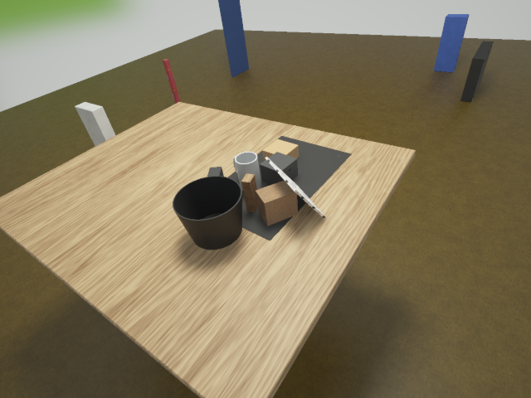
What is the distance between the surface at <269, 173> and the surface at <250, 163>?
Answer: 84 mm
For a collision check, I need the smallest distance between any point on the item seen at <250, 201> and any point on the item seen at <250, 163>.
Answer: 48 mm
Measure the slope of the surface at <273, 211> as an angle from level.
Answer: 90 degrees
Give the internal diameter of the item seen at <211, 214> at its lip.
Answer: 166 mm
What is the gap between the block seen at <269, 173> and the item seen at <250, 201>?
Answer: 90 mm
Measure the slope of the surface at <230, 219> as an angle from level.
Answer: 82 degrees
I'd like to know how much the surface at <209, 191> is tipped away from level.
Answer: 82 degrees
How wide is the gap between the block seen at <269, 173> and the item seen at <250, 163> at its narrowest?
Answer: 8 mm
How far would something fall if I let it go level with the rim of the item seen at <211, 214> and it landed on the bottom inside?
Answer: 115 mm
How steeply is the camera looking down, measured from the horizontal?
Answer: 39 degrees
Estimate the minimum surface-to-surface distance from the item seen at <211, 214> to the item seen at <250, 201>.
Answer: 20 mm
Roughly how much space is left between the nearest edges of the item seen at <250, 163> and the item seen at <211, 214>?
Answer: 86 mm
